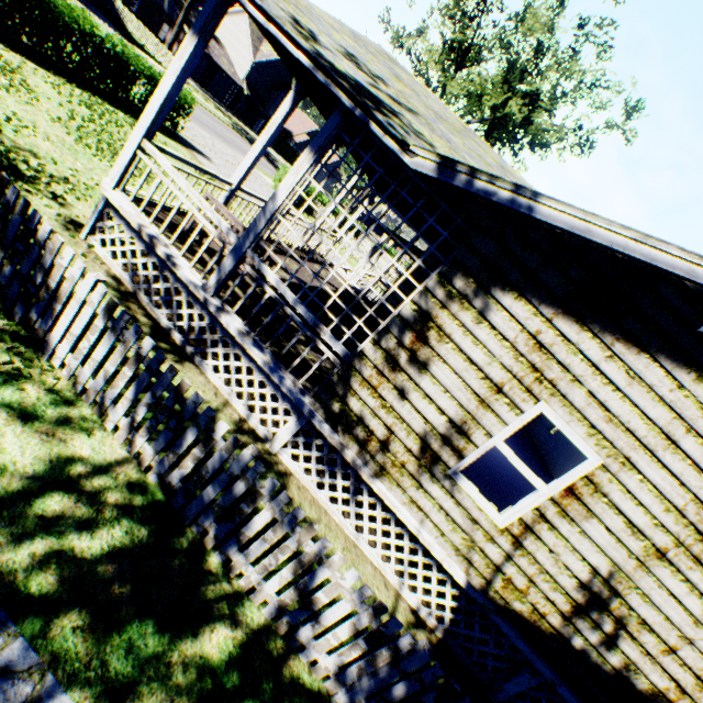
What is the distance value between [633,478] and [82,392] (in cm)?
671

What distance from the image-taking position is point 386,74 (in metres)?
6.50

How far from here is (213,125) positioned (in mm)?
27703

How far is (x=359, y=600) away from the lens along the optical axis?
338 cm

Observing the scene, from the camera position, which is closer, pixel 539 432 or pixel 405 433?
pixel 405 433

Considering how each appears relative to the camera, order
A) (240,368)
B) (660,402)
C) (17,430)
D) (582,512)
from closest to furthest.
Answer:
(17,430) < (660,402) < (582,512) < (240,368)

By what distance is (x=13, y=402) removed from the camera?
3.55 m

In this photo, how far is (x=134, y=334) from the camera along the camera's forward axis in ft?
12.0

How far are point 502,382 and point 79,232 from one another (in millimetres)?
7449

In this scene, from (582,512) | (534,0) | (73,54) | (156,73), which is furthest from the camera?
(534,0)

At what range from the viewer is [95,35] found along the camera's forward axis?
11.9 metres

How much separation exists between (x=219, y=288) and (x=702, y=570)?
747 cm

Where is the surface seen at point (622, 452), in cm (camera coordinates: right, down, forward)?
(332, 123, 430)

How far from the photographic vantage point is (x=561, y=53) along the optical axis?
1809 centimetres

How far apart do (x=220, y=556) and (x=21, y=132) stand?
9.19 meters

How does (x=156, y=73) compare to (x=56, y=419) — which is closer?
(x=56, y=419)

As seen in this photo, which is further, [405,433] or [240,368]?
[240,368]

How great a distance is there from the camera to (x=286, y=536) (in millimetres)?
4742

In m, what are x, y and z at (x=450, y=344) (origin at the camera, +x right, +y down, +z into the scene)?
(1.32, -0.10, 4.68)

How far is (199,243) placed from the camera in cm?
702

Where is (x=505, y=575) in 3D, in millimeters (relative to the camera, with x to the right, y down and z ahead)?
(2168, 3140, 4938)

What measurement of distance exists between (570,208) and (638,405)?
249 centimetres

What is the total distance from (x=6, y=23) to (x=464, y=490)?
16.8m
